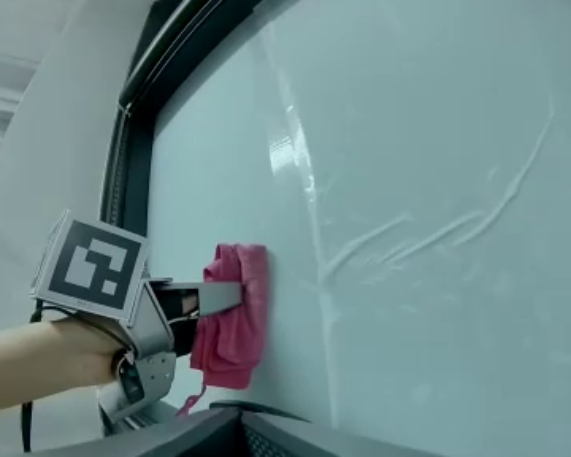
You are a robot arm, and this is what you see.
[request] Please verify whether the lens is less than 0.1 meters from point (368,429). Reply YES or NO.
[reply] NO
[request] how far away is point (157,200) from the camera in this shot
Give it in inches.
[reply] Looks like 19.2 inches.
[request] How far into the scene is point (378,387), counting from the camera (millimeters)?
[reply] Maybe 165 millimeters.
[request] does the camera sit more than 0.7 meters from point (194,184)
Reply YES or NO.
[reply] NO
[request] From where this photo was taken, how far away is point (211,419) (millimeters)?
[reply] Point (211,419) sits about 72 millimeters away.
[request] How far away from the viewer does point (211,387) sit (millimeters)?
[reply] 263 millimeters or so.
